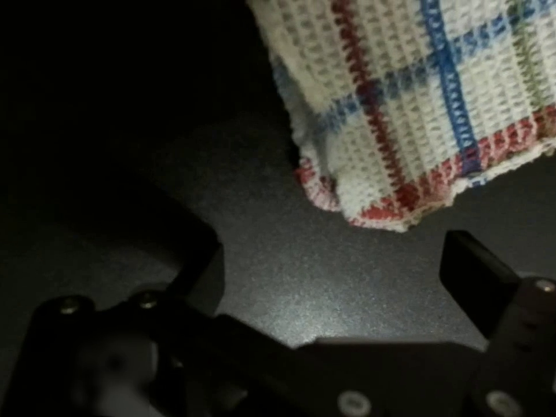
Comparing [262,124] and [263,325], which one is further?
[263,325]

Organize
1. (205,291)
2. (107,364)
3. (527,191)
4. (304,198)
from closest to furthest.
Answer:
(107,364) → (205,291) → (304,198) → (527,191)

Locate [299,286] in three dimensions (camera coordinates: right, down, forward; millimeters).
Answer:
(8, 30, 165)

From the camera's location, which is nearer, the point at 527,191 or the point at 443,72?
the point at 443,72

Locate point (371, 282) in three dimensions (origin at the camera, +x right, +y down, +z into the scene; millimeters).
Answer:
(38, 30, 175)

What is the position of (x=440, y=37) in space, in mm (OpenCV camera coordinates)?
(53, -56, 142)

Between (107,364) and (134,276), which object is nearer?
(107,364)

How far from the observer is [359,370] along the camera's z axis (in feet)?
0.288

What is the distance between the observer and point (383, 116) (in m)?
0.146

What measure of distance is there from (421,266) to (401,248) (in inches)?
0.59

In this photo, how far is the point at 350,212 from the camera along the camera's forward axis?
0.149 meters

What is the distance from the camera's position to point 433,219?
174 mm

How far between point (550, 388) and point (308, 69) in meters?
0.099

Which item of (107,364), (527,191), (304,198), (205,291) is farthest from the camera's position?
(527,191)

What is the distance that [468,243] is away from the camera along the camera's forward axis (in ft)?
0.485

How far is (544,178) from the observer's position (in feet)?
0.605

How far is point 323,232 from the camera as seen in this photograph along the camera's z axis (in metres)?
0.159

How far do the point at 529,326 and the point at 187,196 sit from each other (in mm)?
98

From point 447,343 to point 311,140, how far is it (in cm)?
7.3

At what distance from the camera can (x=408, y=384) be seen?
8.6cm

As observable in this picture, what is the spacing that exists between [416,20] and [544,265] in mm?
134

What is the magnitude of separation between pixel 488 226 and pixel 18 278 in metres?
0.179

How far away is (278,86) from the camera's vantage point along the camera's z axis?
0.438ft
